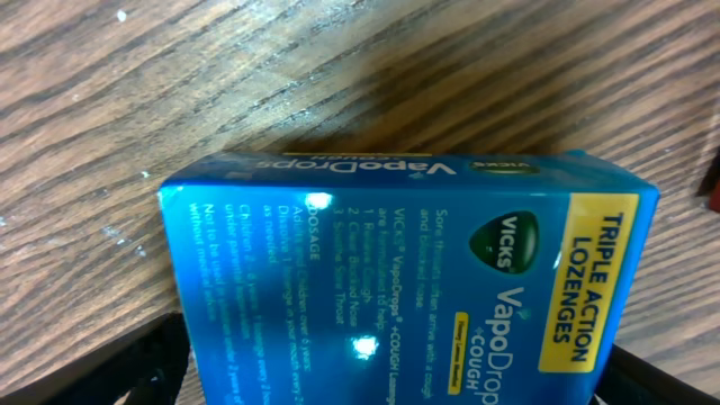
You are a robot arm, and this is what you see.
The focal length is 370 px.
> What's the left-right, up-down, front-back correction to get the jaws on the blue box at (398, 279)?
right 0.7cm / up 3.4cm / back 2.2cm
